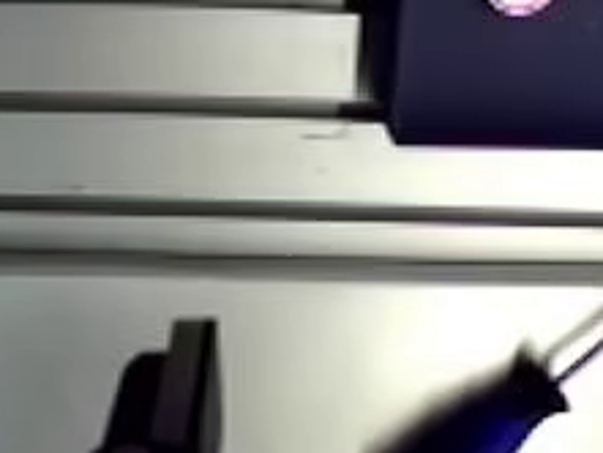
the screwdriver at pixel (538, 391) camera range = 51 cm
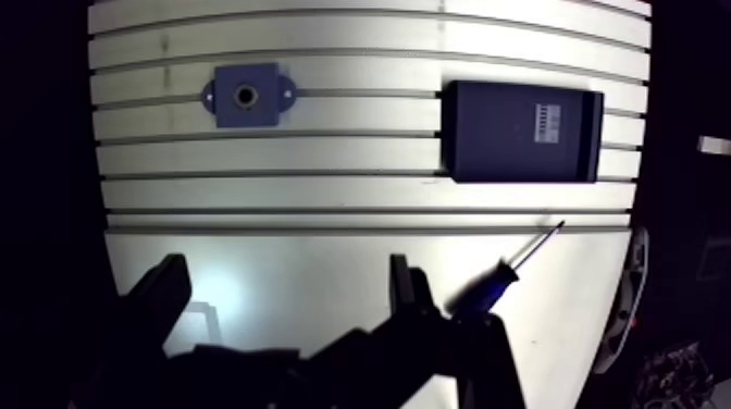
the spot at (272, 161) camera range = 51 cm
